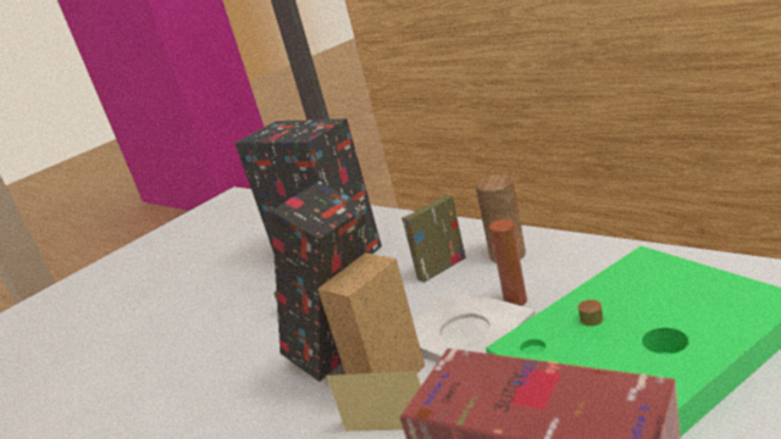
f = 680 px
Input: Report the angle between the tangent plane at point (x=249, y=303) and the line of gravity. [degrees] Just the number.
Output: 90
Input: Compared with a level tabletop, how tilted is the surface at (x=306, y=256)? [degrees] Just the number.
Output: 90
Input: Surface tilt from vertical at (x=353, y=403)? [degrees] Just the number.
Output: 0
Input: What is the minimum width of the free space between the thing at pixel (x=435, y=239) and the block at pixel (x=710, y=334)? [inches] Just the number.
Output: 5.7
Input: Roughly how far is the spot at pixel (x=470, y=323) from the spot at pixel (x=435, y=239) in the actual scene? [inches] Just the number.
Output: 4.2
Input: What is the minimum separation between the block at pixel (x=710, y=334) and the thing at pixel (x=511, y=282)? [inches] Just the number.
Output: 1.6
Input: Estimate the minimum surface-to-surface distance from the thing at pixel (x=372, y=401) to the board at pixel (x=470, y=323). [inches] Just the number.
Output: 1.7
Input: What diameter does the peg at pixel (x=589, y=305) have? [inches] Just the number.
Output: 0.6
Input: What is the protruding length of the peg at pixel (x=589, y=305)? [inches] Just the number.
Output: 0.5
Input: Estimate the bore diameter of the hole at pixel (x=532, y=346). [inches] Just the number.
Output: 0.7
